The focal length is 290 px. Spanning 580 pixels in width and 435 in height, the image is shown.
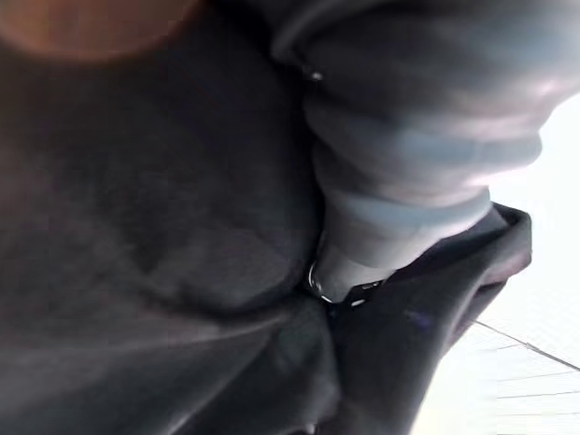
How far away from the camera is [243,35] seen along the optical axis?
7.6cm

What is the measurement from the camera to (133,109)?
0.07 m

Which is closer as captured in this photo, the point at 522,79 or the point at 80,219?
the point at 522,79

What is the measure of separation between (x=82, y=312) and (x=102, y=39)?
0.200ft

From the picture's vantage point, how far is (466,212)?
2.55 inches

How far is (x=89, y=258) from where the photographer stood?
0.233 feet

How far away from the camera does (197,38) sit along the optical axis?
0.239 feet

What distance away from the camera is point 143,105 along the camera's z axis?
7.1 centimetres

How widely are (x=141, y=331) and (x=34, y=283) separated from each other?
0.02 meters

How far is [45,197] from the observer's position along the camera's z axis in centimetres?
6.6

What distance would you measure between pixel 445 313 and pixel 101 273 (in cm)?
8.9

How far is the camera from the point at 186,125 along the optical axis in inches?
2.92

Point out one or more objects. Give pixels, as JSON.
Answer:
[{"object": "dark cloth", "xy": [148, 232]}]

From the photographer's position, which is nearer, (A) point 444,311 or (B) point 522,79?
(B) point 522,79

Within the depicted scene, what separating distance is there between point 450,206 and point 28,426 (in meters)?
0.10

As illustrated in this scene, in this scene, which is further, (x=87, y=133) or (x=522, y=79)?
(x=87, y=133)

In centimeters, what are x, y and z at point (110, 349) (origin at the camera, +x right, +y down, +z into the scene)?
(-4.2, 3.1, 6.8)

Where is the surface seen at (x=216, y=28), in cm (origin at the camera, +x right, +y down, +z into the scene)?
(-1.8, -4.6, 7.4)
